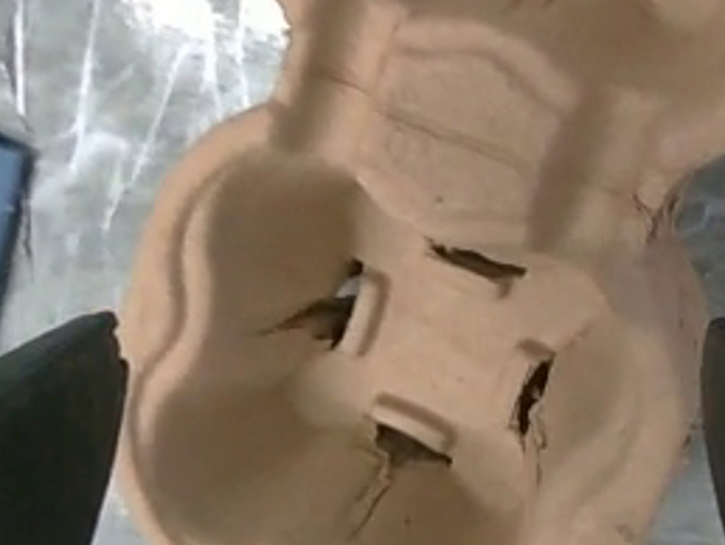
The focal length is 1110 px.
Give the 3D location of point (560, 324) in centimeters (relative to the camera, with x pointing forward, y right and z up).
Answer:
(22.3, 4.0, -1.0)

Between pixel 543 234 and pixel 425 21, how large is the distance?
4.1cm

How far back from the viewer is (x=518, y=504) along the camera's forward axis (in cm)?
22.8

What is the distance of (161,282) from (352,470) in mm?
60

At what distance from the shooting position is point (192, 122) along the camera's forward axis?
280mm

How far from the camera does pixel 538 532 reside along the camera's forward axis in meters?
0.20

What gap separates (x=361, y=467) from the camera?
238mm

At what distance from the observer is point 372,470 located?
0.24 metres

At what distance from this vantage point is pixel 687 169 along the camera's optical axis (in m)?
0.17

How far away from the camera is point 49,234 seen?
306 mm

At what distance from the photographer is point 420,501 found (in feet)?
0.77

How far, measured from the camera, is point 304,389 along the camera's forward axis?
24.6 cm

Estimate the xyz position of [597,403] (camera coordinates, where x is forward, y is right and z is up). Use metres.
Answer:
(0.192, 0.041, -0.023)

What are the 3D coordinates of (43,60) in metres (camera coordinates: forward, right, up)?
(0.294, -0.083, 0.056)
